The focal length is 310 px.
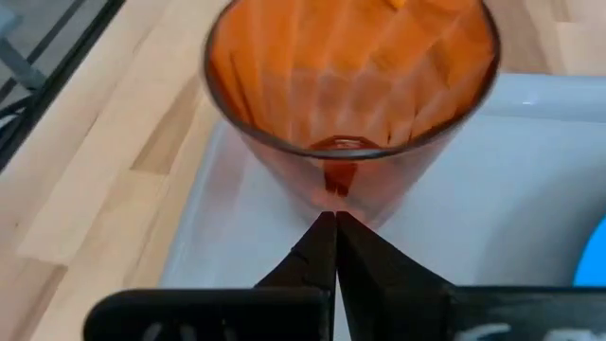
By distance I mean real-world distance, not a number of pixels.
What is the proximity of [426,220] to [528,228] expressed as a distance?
0.055 meters

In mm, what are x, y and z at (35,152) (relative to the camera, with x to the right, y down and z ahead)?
(-210, -13, 233)

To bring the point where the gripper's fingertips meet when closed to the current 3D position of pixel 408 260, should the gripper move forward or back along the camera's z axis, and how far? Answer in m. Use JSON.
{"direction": "back", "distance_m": 0.039}

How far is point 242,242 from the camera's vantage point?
0.184 metres

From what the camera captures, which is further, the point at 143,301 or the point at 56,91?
the point at 56,91

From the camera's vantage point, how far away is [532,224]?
171 mm

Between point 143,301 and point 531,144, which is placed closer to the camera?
point 143,301

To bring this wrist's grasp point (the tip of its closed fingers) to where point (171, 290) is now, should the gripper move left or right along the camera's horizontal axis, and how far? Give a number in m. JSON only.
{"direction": "left", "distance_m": 0.027}

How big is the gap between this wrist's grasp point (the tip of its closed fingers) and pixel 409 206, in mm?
89

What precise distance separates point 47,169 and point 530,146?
1.099 feet

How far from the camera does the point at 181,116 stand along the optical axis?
236 millimetres

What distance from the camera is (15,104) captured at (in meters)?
0.258

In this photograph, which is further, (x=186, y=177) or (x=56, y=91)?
(x=56, y=91)

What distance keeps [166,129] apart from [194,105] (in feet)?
0.093

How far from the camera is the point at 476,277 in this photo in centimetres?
16.1

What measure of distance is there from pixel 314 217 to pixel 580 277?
0.131m

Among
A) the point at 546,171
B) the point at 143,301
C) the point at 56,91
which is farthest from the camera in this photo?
the point at 56,91

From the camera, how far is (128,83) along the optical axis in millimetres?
259

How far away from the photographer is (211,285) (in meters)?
0.171

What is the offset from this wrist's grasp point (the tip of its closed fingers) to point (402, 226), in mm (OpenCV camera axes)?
(44, 14, 69)

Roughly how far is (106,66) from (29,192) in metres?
0.123

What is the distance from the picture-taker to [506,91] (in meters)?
0.194

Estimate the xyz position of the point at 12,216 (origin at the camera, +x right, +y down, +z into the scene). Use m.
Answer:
(-0.204, 0.032, 0.209)

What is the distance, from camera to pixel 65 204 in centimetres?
20.9

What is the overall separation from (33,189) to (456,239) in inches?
11.21

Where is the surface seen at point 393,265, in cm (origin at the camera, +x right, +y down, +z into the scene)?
(1.8, 2.1, 6.7)

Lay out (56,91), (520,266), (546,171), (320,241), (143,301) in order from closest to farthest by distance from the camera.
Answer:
(143,301) → (320,241) → (520,266) → (546,171) → (56,91)
